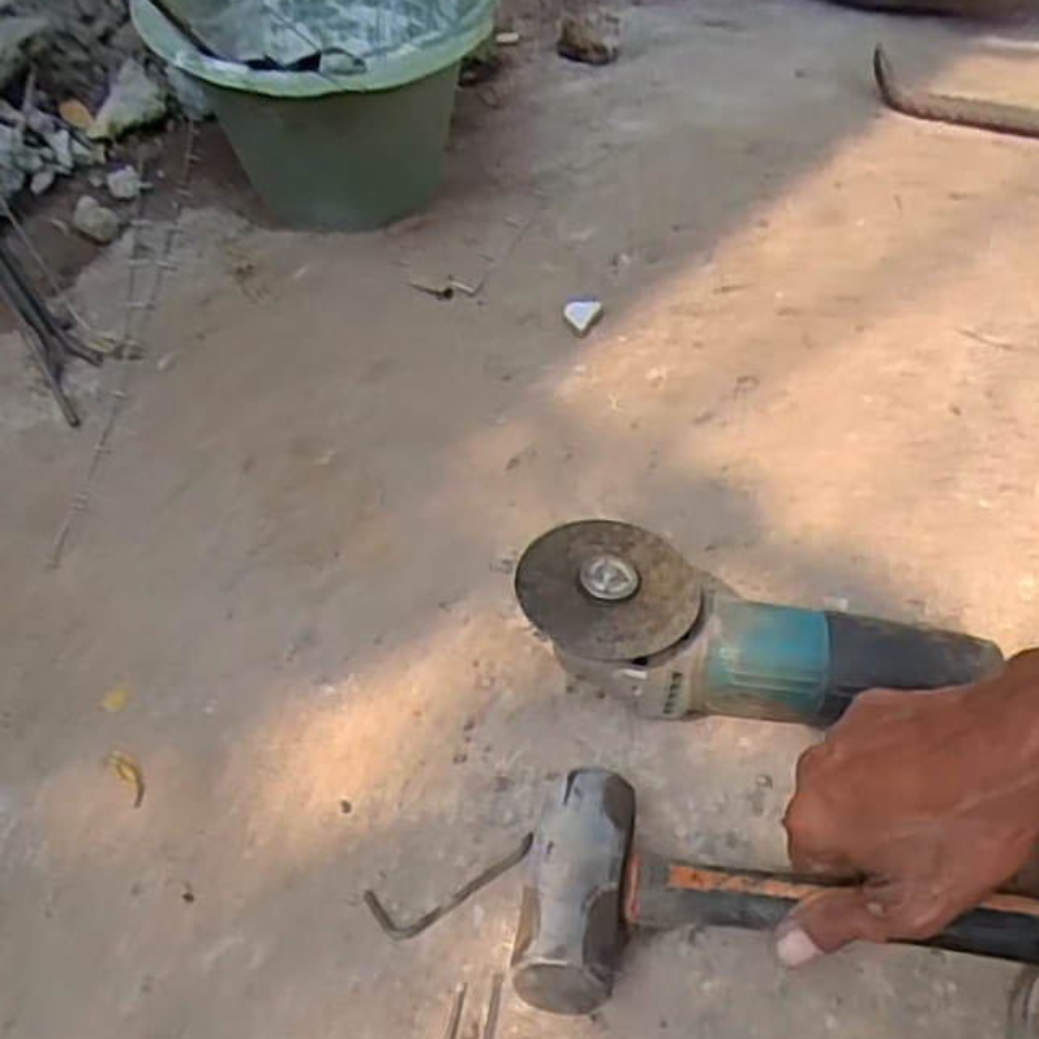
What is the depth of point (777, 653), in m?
0.48
